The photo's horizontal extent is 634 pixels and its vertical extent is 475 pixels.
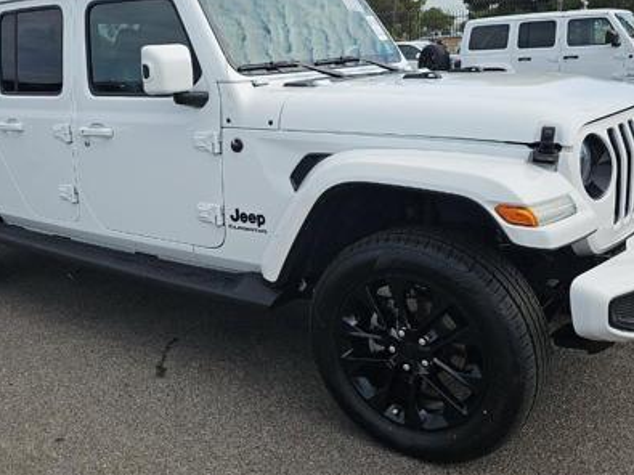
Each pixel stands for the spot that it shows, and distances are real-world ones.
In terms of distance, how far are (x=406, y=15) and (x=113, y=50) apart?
164 ft

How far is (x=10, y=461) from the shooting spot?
9.13 ft

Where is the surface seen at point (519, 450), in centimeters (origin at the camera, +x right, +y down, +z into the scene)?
(78, 82, 289)

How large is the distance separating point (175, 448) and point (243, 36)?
6.04 ft

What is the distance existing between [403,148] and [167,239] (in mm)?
1344

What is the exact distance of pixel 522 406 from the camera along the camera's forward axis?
2.56 m

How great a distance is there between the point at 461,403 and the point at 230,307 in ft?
6.46

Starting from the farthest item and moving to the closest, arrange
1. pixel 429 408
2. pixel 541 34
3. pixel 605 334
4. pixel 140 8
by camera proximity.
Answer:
pixel 541 34 → pixel 140 8 → pixel 429 408 → pixel 605 334

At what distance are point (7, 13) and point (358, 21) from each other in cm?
202

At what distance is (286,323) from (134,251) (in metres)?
1.01

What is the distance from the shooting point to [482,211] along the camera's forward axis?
2.57 m

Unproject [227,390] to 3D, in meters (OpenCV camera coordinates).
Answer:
(-0.42, 0.72, 3.37)

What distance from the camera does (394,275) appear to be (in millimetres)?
2640

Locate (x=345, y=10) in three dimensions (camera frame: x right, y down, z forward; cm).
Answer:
(16, -125, 397)

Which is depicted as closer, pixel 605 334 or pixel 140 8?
pixel 605 334

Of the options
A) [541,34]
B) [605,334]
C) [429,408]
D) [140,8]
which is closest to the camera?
[605,334]

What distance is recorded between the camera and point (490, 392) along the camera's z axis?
2582mm

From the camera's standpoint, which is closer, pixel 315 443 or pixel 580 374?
pixel 315 443

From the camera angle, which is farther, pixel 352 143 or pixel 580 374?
pixel 580 374

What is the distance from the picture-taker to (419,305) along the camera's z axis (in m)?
2.73

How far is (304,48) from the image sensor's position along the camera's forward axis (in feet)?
11.6

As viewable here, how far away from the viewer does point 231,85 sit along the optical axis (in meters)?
3.05

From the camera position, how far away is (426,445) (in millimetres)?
2759
